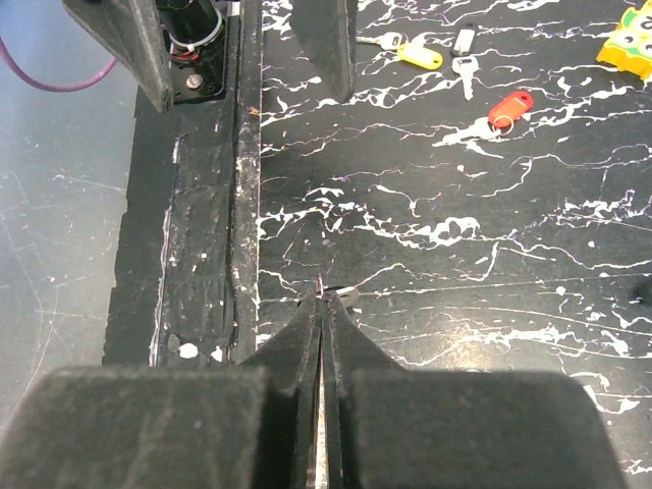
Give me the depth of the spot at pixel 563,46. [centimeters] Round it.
40 cm.
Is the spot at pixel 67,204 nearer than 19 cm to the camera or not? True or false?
False.
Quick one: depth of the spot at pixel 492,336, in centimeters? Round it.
32 cm.
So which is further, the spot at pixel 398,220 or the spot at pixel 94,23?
The spot at pixel 398,220.
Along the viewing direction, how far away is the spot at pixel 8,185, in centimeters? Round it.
47 cm.
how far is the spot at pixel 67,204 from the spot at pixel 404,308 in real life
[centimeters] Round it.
38 cm.
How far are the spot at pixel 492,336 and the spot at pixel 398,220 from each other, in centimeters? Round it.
13 cm.
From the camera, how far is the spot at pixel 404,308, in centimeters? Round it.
34 cm.
